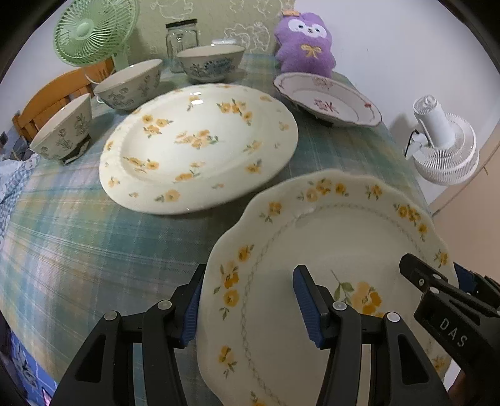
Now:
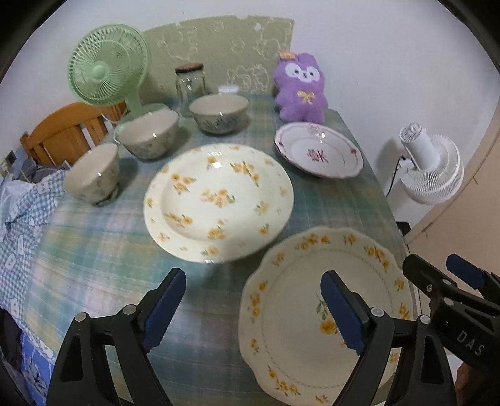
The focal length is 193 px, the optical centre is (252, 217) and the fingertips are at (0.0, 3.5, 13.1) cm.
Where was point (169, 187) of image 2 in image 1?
[138, 129]
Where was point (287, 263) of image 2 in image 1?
[285, 220]
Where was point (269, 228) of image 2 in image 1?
[262, 165]
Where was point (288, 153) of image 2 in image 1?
[290, 95]
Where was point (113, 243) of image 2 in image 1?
[70, 202]
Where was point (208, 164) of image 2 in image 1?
[189, 104]
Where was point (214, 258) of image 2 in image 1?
[173, 206]
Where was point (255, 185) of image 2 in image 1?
[247, 124]
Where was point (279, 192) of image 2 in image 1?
[278, 127]
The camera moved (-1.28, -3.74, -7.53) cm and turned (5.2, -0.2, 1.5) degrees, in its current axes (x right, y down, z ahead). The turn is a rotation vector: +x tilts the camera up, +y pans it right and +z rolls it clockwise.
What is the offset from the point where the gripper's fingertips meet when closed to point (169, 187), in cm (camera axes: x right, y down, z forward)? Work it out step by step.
In image 1: (138, 129)
Lens distortion: too large to triangulate
Depth ≈ 26.1 cm
Right of the camera ≈ -12.1 cm
Down from the camera ≈ -4.4 cm
Offset = (right, down, depth) - fingertips = (-12.1, -4.4, 26.1) - (0.0, 3.5, 13.1) = (-12.1, -7.9, 13.0) cm
Between the fingers? no
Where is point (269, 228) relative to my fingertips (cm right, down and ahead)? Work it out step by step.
In image 1: (262, 165)
Lens distortion: small
With the camera's turn undone = (262, 165) rotated by (-5.2, 0.2, -1.5) degrees = (261, 183)
Disparity in y = 183 - 228 = -45 px
Pixels from centre = 183 - 217 = -34 px
Depth = (focal length * move down - pixels from centre * move ahead) / disparity = (193 * (-3.74) - (-34) * (-7.53)) / (-45) = (-721.82 - 256.02) / (-45) = -977.84 / (-45) = 21.7 cm
Right of the camera = (x - centre x) * depth / focal length = (269 - 252) * 21.7 / 193 = 1.9 cm
Down from the camera = (y - centre y) * depth / focal length = (228 - 217) * 21.7 / 193 = 1.2 cm
Offset = (right, down, depth) - fingertips = (1.9, 1.2, 21.7) - (0.0, 3.5, 13.1) = (1.9, -2.3, 8.6) cm
Between the fingers? no
